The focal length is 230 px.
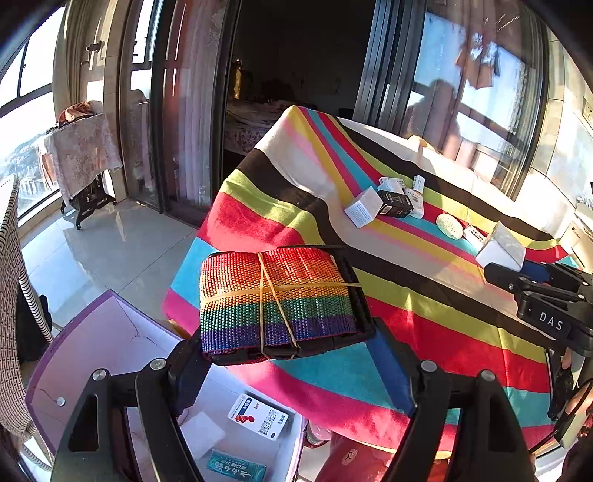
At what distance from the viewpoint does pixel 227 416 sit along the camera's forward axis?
21.8 cm

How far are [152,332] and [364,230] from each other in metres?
0.363

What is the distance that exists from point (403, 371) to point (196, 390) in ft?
0.263

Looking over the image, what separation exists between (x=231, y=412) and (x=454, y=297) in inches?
13.77

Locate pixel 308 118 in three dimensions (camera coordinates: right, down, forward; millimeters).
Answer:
(28, -248, 359)

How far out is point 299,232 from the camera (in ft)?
0.816

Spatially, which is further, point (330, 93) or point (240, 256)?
point (330, 93)

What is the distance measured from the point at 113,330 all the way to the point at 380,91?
881 mm

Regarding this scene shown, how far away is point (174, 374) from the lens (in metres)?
0.065

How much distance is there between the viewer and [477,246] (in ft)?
1.376

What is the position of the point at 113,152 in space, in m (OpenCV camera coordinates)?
(-1.196, -0.692, 1.061)

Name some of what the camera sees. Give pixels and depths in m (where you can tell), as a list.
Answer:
- white carton (363, 208): 0.350 m
- grey-white box (502, 248)
- teal packet (237, 469)
- black carton (395, 204): 0.408 m
- pale round sponge (449, 226): 0.444 m
- rubber band (262, 309)

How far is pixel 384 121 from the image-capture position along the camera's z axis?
583 mm

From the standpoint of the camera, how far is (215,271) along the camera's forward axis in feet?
0.345

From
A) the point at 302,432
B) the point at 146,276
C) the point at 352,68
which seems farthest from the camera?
the point at 352,68

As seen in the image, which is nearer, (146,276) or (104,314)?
(104,314)

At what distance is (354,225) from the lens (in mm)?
376

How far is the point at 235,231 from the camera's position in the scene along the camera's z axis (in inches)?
9.27
